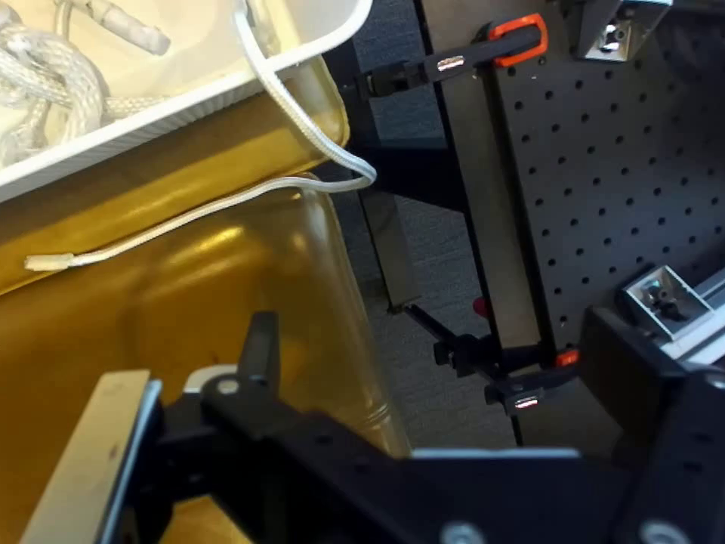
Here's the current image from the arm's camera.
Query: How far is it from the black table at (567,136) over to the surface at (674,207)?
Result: ~0.122 m
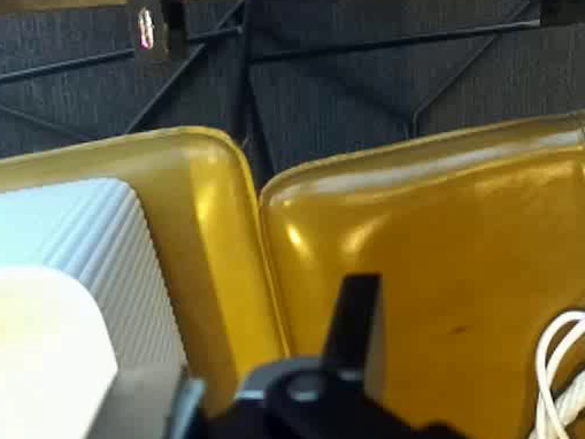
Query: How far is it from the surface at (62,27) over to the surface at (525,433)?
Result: ~0.881 m
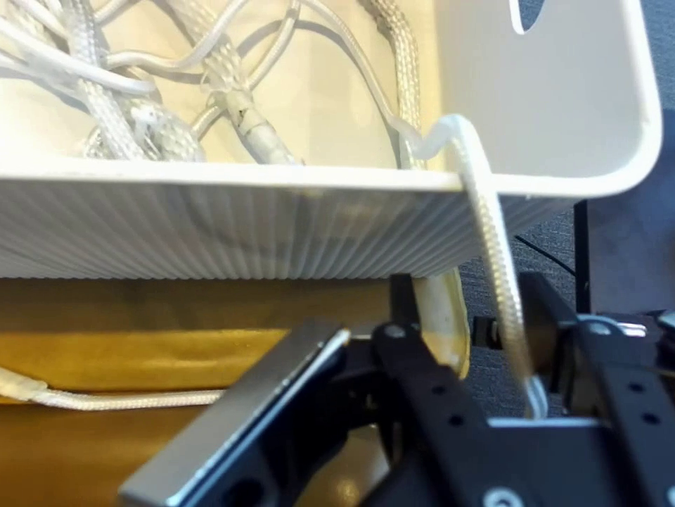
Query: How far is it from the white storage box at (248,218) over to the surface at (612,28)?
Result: ~0.138 m
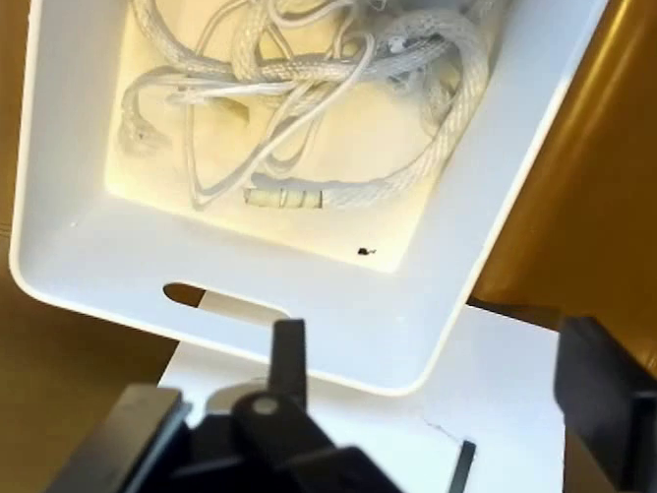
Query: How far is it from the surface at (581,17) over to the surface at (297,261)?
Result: ~0.303 m
